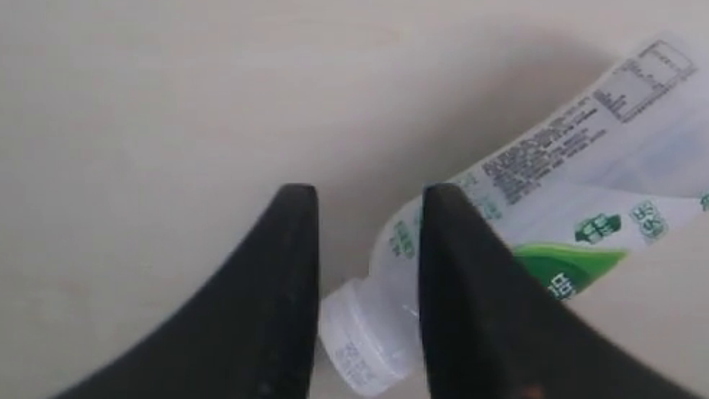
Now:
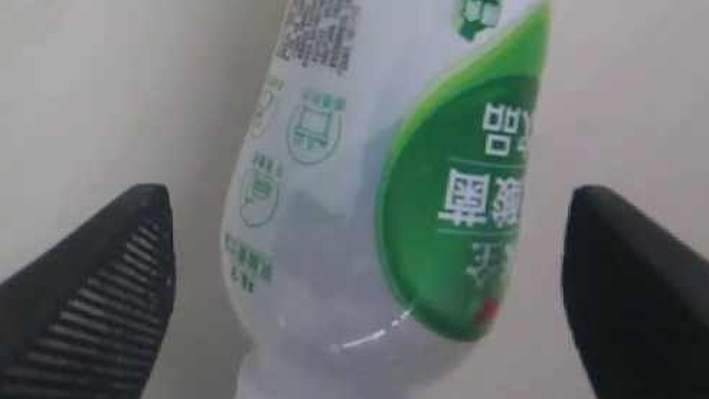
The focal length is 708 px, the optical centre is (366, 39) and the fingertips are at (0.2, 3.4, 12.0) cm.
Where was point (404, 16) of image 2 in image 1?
[556, 205]
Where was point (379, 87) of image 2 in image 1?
[521, 224]
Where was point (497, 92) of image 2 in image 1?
[570, 271]
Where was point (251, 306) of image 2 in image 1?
[387, 260]
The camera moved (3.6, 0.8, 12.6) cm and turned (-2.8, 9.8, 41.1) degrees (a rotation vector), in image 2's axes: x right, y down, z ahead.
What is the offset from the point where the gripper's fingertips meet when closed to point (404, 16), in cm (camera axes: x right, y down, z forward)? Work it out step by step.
In image 1: (556, 205)
Lens distortion: small
With the camera's turn undone = (556, 205) rotated by (2.8, -9.8, -41.1) degrees = (487, 49)
Parallax in x = 487 - 404 = 83 px
Pixels from centre = 487 - 366 = 121 px
Depth = (focal length × move right - pixels from centre × move ahead) / parallax = (708 × 3.6 - 121 × 12.6) / 83 = (2548.8 - 1524.6) / 83 = 1024.2 / 83 = 12.3 cm
Right of the camera = (x - centre x) × depth / focal length = (404 - 366) × 12.3 / 708 = 0.7 cm
Down from the camera = (y - centre y) × depth / focal length = (16 - 39) × 12.3 / 708 = -0.4 cm
Offset = (right, down, depth) - fingertips = (0.7, -0.4, 12.3) - (0.2, 3.4, 12.0) = (0.5, -3.8, 0.3) cm
Between the fingers? no
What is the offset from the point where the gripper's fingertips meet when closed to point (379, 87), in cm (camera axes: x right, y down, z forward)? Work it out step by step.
In image 1: (521, 224)
Lens distortion: small
With the camera's turn undone = (521, 224) rotated by (2.8, -9.8, -41.1) degrees = (474, 84)
Parallax in x = 474 - 379 = 95 px
Pixels from centre = 474 - 366 = 108 px
Depth = (focal length × move right - pixels from centre × move ahead) / parallax = (708 × 3.6 - 108 × 12.6) / 95 = (2548.8 - 1360.8) / 95 = 1188 / 95 = 12.5 cm
Right of the camera = (x - centre x) × depth / focal length = (379 - 366) × 12.5 / 708 = 0.2 cm
Down from the camera = (y - centre y) × depth / focal length = (87 - 39) × 12.5 / 708 = 0.8 cm
Offset = (right, down, depth) - fingertips = (0.2, 0.8, 12.5) - (0.2, 3.4, 12.0) = (0.0, -2.6, 0.5) cm
Between the fingers? no
